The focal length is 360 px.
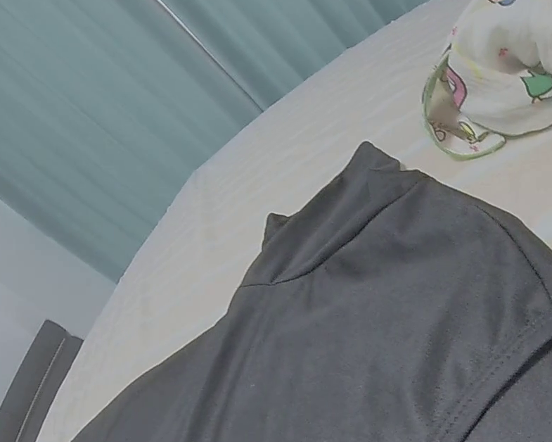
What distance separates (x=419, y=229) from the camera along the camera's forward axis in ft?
0.612

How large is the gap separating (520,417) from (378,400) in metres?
0.062

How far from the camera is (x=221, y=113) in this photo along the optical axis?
5.536ft

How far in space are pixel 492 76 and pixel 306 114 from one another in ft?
1.819

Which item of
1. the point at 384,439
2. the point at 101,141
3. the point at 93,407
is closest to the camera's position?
the point at 384,439

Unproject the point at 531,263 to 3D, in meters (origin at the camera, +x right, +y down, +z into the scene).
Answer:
(0.101, 0.012, 0.123)

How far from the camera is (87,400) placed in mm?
542

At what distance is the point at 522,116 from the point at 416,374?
16.5 cm

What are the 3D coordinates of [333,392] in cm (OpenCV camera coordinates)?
(2.5, 8.1, 16.0)

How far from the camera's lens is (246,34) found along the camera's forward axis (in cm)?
145.8

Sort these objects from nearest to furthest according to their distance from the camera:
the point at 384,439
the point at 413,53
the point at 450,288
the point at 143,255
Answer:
the point at 384,439 < the point at 450,288 < the point at 413,53 < the point at 143,255

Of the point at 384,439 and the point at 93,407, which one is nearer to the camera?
the point at 384,439

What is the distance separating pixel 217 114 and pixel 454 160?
156.7cm

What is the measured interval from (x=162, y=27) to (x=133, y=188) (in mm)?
882

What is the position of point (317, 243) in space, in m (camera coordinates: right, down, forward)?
(0.030, 0.016, 0.268)

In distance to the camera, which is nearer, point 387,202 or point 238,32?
point 387,202

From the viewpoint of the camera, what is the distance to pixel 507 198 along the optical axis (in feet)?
0.565

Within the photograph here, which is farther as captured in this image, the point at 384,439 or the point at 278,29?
the point at 278,29

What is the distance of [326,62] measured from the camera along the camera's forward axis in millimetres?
1442

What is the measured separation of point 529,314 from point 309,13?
148.6 centimetres

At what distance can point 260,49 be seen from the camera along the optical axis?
1.479 m

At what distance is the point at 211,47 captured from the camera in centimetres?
152.1

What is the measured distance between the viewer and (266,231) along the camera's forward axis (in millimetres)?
331
